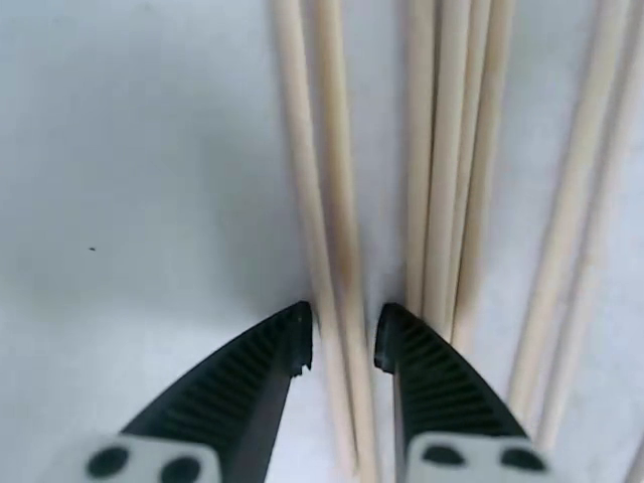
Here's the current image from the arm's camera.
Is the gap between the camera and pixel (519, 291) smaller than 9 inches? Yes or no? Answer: yes
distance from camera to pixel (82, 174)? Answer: 4.5 inches
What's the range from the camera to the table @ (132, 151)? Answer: 4.5 inches
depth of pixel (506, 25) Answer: 4.3 inches
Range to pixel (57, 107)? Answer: 4.2 inches
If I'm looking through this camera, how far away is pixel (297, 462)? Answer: 6.4 inches
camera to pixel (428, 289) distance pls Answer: 5.3 inches
